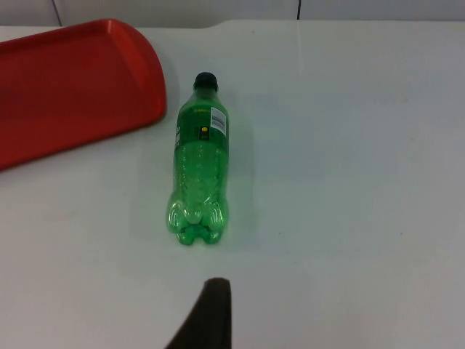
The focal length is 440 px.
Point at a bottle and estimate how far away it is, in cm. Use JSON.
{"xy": [197, 205], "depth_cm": 42.6}
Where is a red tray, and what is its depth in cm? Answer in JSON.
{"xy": [81, 83], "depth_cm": 62.1}
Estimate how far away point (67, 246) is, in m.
0.46
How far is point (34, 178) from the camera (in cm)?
51.7
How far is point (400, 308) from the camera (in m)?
0.41
